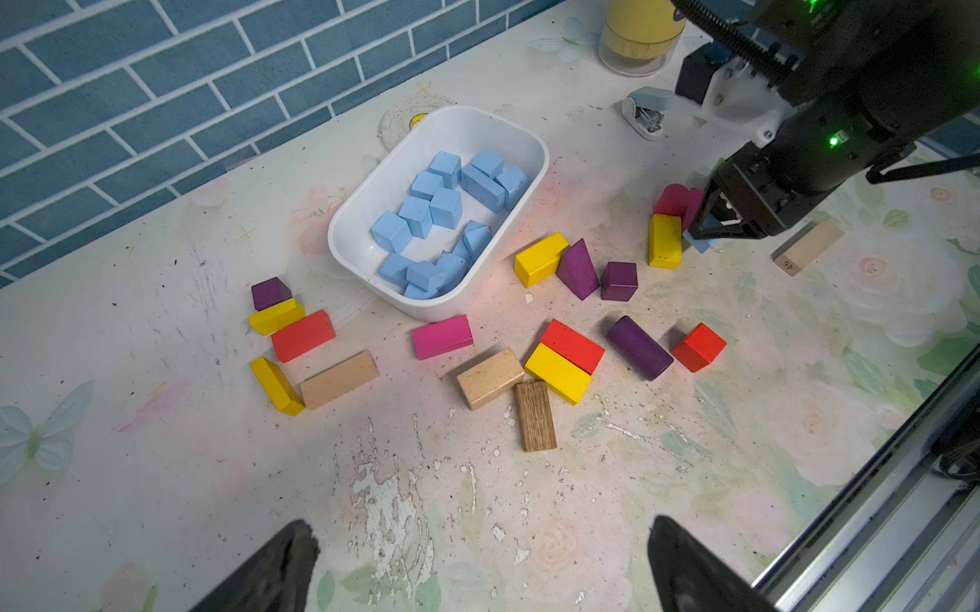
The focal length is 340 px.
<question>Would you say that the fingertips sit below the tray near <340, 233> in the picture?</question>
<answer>yes</answer>
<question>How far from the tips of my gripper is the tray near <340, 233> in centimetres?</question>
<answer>33.6cm</answer>
